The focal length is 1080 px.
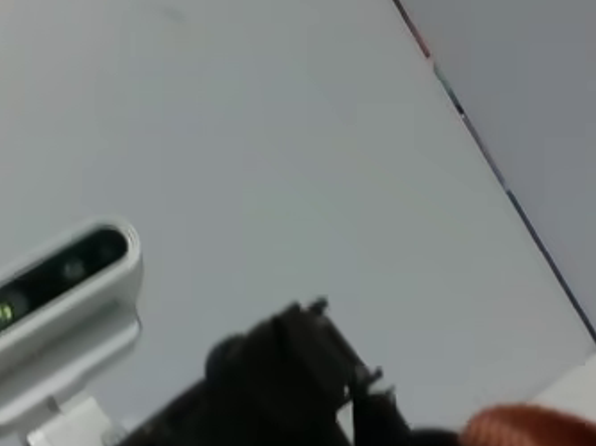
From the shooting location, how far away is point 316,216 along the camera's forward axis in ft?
3.085

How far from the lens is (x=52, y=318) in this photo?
1.365 ft

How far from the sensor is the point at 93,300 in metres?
0.430

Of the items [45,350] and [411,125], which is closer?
[45,350]

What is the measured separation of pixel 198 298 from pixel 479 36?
0.318 metres

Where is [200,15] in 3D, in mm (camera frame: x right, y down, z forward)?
(-82, -175, 904)

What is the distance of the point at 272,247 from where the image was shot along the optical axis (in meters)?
0.928

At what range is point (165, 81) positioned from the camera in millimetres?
896

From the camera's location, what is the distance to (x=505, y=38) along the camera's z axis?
868 mm

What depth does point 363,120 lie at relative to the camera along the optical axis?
0.952 metres

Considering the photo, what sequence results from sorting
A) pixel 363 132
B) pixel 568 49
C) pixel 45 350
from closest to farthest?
pixel 45 350
pixel 568 49
pixel 363 132

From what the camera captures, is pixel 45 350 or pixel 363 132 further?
pixel 363 132

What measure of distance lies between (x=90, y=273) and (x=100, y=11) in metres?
0.493

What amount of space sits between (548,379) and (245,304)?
29.4 centimetres

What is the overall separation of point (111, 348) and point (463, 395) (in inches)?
23.32

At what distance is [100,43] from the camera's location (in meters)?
0.879

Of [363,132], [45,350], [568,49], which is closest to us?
[45,350]

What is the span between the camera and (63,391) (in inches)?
16.98

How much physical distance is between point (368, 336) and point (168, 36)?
0.313m

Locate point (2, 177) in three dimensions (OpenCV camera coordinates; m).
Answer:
(-0.236, -0.036, 0.856)

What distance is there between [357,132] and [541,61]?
0.176m

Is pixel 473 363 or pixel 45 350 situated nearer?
pixel 45 350

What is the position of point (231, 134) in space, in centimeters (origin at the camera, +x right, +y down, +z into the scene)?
(-5.7, -7.5, 91.5)
